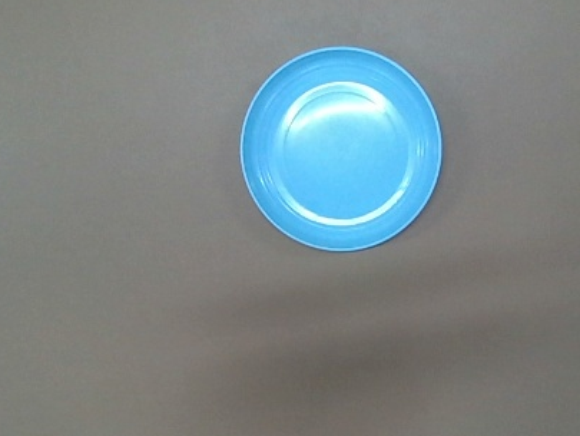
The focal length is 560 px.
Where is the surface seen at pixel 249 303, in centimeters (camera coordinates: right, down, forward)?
(-4.3, 9.3, 60.2)

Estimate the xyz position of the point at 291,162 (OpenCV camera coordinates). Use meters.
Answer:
(0.002, -0.056, 0.573)

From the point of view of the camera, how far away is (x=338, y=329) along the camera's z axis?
1.950ft

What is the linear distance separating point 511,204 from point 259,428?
1.210 feet

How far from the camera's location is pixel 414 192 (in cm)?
55.1

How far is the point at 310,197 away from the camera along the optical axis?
22.61 inches

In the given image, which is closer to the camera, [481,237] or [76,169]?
[481,237]

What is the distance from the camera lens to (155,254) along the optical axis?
0.608 meters

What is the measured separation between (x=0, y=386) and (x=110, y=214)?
0.246 meters

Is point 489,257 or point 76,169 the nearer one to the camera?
point 489,257

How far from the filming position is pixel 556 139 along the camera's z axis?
544mm

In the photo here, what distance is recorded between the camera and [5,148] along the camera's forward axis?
2.010ft

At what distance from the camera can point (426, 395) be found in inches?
23.32

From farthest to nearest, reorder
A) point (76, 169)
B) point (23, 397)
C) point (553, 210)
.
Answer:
point (23, 397)
point (76, 169)
point (553, 210)

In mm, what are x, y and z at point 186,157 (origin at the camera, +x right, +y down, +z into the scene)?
(-106, -63, 590)

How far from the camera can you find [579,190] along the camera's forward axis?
21.53 inches

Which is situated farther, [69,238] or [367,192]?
[69,238]

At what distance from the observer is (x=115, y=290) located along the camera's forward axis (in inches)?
24.35

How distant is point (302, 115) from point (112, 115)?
19.8 centimetres

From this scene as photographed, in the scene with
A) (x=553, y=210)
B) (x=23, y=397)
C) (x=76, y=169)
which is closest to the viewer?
(x=553, y=210)

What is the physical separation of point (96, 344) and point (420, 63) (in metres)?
0.461

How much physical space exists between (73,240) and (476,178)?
17.01 inches

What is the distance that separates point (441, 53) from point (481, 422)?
39.5 centimetres
